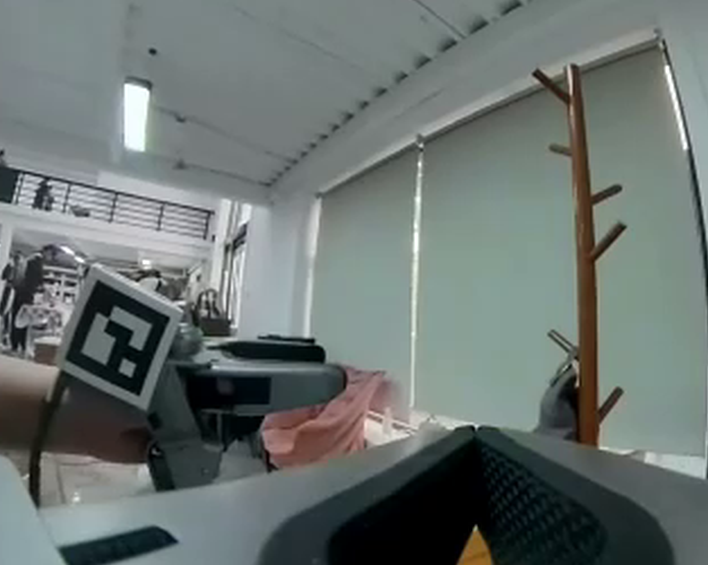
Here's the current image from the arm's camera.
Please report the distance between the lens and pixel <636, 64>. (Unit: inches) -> 43.9 inches
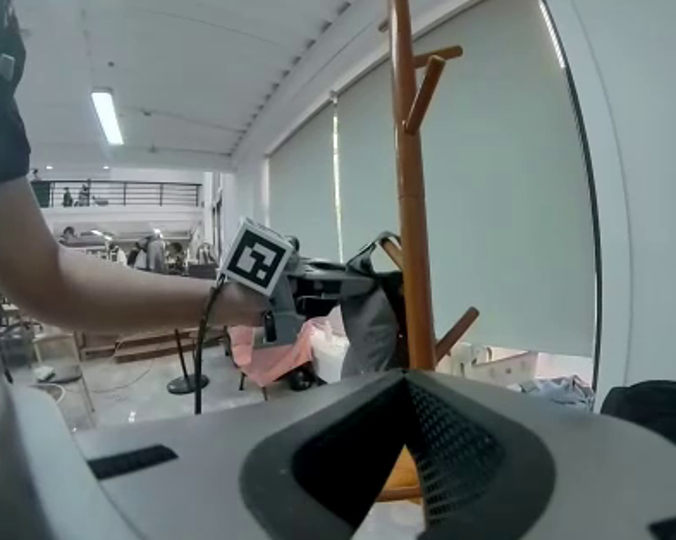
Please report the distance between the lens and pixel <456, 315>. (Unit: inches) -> 54.1 inches
